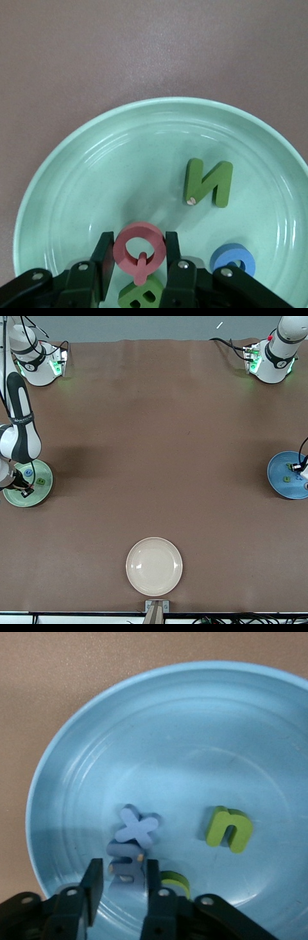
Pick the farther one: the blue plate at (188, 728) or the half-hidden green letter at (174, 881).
half-hidden green letter

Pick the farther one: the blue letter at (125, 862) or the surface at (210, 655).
blue letter at (125, 862)

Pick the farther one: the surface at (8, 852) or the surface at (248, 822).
surface at (8, 852)

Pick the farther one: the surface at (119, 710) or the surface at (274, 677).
surface at (119, 710)

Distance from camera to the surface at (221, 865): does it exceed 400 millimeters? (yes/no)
No

